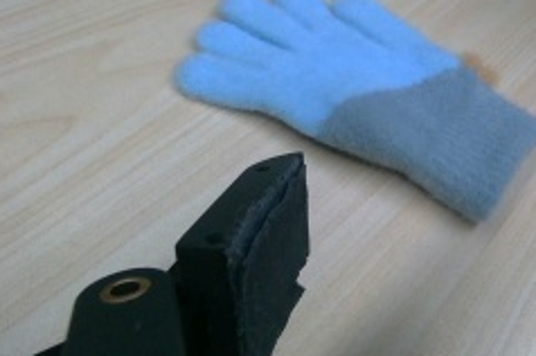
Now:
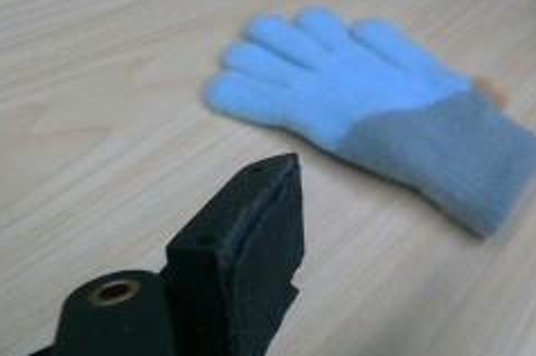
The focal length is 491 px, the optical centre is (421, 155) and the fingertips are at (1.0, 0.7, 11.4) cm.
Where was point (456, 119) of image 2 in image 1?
[445, 98]
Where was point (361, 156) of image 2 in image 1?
[343, 141]
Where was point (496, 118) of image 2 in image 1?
[487, 96]
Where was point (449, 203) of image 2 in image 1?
[438, 188]
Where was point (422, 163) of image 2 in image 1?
[408, 146]
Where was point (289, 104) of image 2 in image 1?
[266, 87]
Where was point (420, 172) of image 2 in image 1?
[406, 156]
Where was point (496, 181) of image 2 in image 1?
[487, 163]
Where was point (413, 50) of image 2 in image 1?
[398, 26]
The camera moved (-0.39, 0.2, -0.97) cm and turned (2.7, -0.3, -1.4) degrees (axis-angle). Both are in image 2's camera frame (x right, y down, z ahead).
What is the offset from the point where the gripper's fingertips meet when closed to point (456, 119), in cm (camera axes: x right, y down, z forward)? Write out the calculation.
In image 1: (445, 98)
Lens distortion: small
Without the rotation = (445, 98) rotated by (-2.7, 0.3, 1.4) degrees = (449, 122)
Shift in x = 449 - 456 = -7 px, too small to triangulate
Estimated depth ~ 19.6 cm
Right of the camera = (x - centre x) * depth / focal length = (456 - 421) * 19.6 / 491 = 1.4 cm
Down from the camera = (y - centre y) * depth / focal length = (119 - 155) * 19.6 / 491 = -1.4 cm
From the fingertips = (right, down, depth) - fingertips = (1.4, -1.4, 19.6) - (1.0, 0.7, 11.4) = (0.4, -2.1, 8.2) cm
Between the fingers? no
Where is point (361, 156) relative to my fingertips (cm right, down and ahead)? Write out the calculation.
In image 1: (343, 141)
Lens distortion: small
Without the rotation = (343, 141) rotated by (-2.7, 0.3, 1.4) degrees = (346, 162)
Shift in x = 346 - 361 = -15 px
Pixels from centre = 346 - 421 = -75 px
Depth = (focal length * move right - pixels from centre * move ahead) / shift = (491 * (-0.39) - (-75) * (-0.97)) / (-15) = (-191.49 - 72.75) / (-15) = -264.24 / (-15) = 17.6 cm
Right of the camera = (x - centre x) * depth / focal length = (361 - 421) * 17.6 / 491 = -2.2 cm
Down from the camera = (y - centre y) * depth / focal length = (156 - 155) * 17.6 / 491 = 0.0 cm
From the fingertips = (right, down, depth) - fingertips = (-2.2, 0.0, 17.6) - (1.0, 0.7, 11.4) = (-3.2, -0.7, 6.2) cm
Between the fingers? no
